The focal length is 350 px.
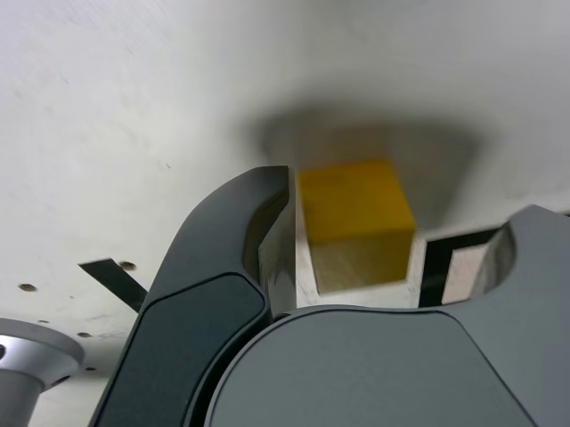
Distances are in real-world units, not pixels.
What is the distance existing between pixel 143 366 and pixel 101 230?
126mm

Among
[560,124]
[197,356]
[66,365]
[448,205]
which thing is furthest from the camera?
[66,365]

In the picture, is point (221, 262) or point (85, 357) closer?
point (221, 262)

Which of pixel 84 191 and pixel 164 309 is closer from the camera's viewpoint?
pixel 164 309

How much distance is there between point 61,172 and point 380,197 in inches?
5.03

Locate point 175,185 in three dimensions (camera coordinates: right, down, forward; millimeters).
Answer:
(-46, -12, 150)

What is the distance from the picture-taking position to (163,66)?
0.369 ft

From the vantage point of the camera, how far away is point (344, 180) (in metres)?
0.140

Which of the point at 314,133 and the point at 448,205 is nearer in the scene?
the point at 314,133

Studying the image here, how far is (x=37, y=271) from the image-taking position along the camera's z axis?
190mm

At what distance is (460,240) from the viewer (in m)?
0.196

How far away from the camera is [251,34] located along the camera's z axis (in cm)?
10.7

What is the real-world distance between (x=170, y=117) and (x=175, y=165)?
0.022 meters

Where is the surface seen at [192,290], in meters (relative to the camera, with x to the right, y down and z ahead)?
(-0.019, 0.016, 0.074)

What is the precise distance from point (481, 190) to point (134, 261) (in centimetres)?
18.2

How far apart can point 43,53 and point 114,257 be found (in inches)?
4.26

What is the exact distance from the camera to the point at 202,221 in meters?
0.091

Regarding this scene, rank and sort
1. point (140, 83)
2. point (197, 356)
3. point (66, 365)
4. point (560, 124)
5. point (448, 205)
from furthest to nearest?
point (66, 365)
point (448, 205)
point (560, 124)
point (140, 83)
point (197, 356)

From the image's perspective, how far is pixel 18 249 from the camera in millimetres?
175

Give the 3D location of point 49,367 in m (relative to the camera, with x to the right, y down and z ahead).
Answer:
(-0.172, 0.113, 0.253)

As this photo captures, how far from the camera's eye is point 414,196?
166 mm

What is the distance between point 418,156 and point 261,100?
7.1 centimetres

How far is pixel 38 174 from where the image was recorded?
14.1 centimetres
